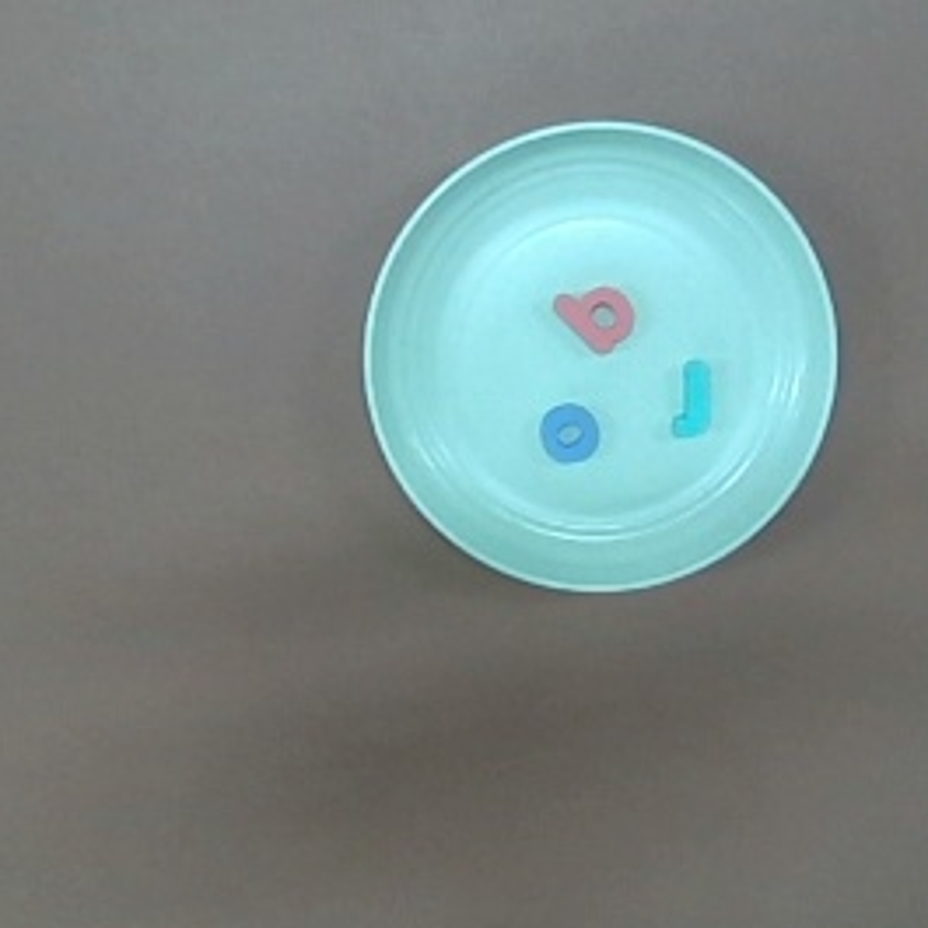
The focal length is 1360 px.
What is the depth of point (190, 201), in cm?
58.1
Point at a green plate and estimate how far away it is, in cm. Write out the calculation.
Position in the image: (600, 334)
Edges: (365, 357), (838, 357)
Span in pixels = 838 - 365 = 473 px
Actual span ≈ 19.7 cm
Depth = focal length · actual span / span in pixels = 1360 · 19.7 / 473 = 56.6 cm
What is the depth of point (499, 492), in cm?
59.4
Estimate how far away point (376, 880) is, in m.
0.64
